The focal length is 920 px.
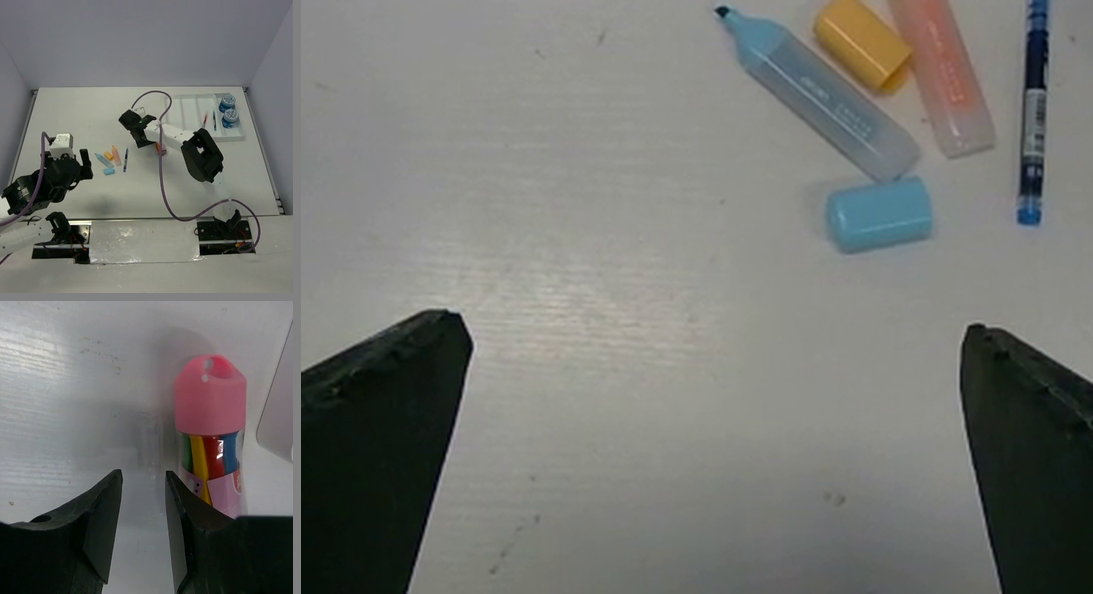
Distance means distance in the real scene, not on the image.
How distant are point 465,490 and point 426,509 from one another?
0.756 feet

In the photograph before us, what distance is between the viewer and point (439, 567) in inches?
14.17

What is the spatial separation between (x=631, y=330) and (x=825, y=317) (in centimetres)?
7.8

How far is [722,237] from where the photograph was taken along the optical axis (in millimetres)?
375

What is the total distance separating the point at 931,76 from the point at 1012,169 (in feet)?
0.174

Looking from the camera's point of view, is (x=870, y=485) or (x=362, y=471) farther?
(x=870, y=485)

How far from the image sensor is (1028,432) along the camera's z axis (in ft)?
0.370

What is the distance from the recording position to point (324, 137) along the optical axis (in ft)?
1.242

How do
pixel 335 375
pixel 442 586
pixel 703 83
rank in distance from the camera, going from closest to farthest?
pixel 335 375, pixel 442 586, pixel 703 83

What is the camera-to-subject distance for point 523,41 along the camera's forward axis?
38.4 cm

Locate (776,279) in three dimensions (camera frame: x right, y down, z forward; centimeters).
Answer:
(3.3, -0.7, 37.4)

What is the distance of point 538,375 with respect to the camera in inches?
14.51

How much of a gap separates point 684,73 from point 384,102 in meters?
0.125

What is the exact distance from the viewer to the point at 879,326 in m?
0.372

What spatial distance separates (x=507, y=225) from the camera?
0.375 metres

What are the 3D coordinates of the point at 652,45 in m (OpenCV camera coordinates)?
(-0.019, -0.107, 0.385)

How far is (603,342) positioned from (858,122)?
136 mm

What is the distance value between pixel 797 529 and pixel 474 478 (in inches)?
4.98

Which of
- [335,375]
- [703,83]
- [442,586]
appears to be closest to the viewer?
[335,375]

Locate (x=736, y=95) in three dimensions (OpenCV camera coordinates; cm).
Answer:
(1.7, -8.5, 38.2)

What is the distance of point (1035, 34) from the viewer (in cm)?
38.2

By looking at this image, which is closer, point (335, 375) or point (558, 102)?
point (335, 375)

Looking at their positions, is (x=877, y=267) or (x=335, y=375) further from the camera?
(x=877, y=267)
